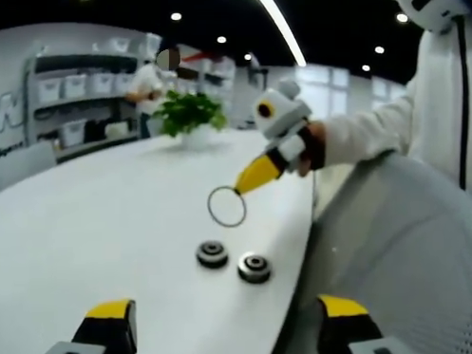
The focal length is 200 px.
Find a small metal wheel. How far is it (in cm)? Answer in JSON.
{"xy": [212, 256], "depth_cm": 25.6}
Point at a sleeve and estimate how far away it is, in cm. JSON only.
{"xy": [360, 136], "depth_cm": 24.6}
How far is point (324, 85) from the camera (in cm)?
391.8
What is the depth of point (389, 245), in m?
0.148
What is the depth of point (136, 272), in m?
0.246
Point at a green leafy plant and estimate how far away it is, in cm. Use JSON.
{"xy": [182, 112], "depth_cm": 83.7}
